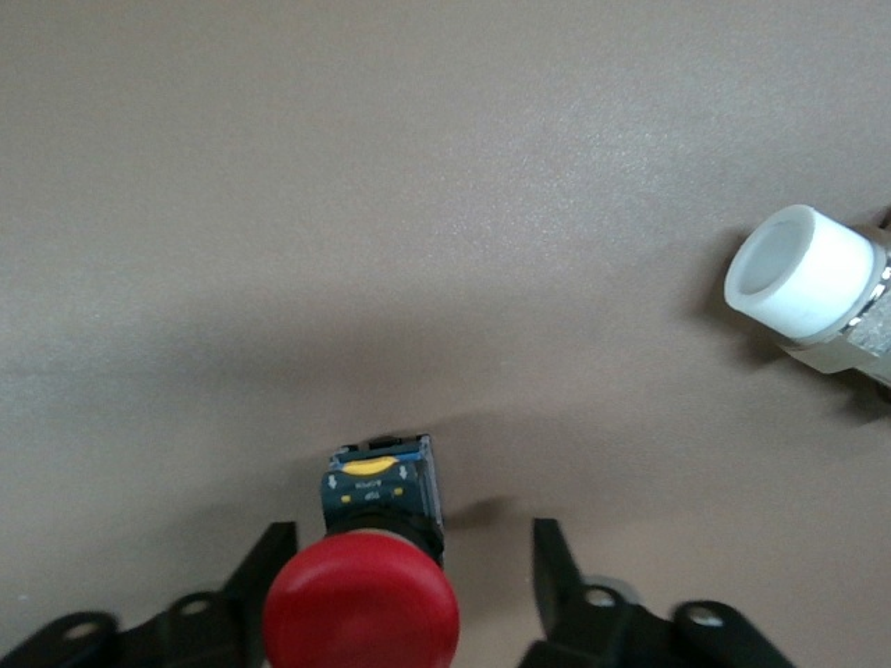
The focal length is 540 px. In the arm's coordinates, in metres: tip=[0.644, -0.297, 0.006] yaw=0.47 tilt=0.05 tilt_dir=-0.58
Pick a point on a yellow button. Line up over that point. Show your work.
Yellow button: pixel (369, 466)
Going straight down, the gripper lands at: (418, 509)
Gap right in the picture ~ -0.010 m
Gap up in the picture ~ 0.031 m
Picture right, in the arm's axes = (cos(yaw), sin(yaw)) = (cos(0.47), sin(0.47)) = (0.892, 0.453)
Picture up, in the arm's axes = (-sin(yaw), cos(yaw)) = (-0.453, 0.892)
Move = gap right * picture right + gap up * picture up = -0.010 * (0.892, 0.453) + 0.031 * (-0.453, 0.892) = (-0.023, 0.023) m
Target = tip + move = (0.644, -0.297) + (-0.023, 0.023) = (0.621, -0.274) m
Length of the move = sqrt((-0.023)**2 + 0.023**2) = 0.033 m
Lined up to begin with (within 0.02 m)? 0.033 >= 0.02, so no
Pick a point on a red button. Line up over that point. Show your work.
Red button: pixel (359, 599)
Going straight down, the gripper lands at: (418, 509)
Gap right in the picture ~ -0.008 m
Gap up in the picture ~ 0.019 m, after correcting for the viewing angle (in raw pixels, the point is below the landing spot)
Picture right, in the arm's axes = (cos(yaw), sin(yaw)) = (cos(0.47), sin(0.47)) = (0.892, 0.453)
Picture up, in the arm's axes = (-sin(yaw), cos(yaw)) = (-0.453, 0.892)
Move = gap right * picture right + gap up * picture up = -0.008 * (0.892, 0.453) + 0.019 * (-0.453, 0.892) = (-0.016, 0.013) m
Target = tip + move = (0.644, -0.297) + (-0.016, 0.013) = (0.628, -0.284) m
Length of the move = sqrt((-0.016)**2 + 0.013**2) = 0.021 m
Lined up to begin with (within 0.02 m)? 0.021 >= 0.02, so no
